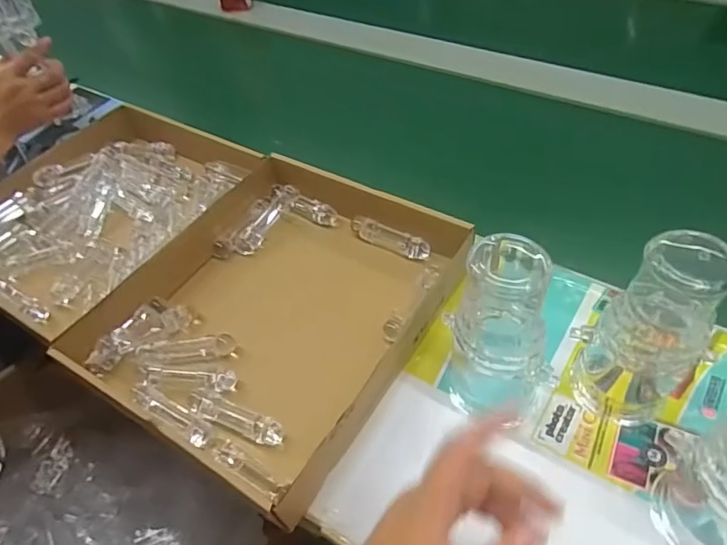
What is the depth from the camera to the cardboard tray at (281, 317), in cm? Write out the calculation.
Edge pixels: (453, 217), (246, 498)
True size parallel to the image plane: about 34.9 cm
Size in pixels = sqrt((453 - 246)^2 + (498 - 217)^2) = 349 px
Focal length: about 530 px
Depth = focal length * true size / size in pixels = 530 * 34.9 / 349 = 53.0 cm
